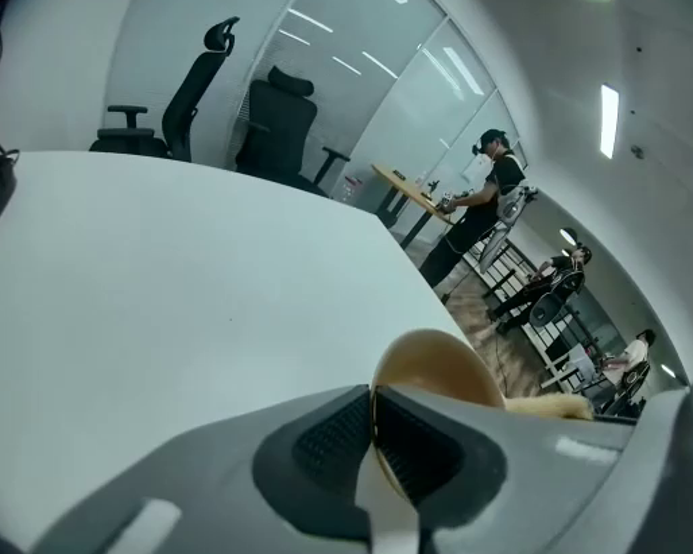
The z-distance from the camera to point (444, 146) is 1.990 m.
Of point (223, 415) and point (287, 192), the one in front from the camera's view is point (223, 415).
Point (279, 126) lies at roughly 1.158 m from the camera.
The image puts point (484, 201) at a depth of 1.212 m.
The image puts point (198, 233) at a depth of 0.190 m.
Point (223, 415) and point (279, 126) sit about 1.552 m from each other.
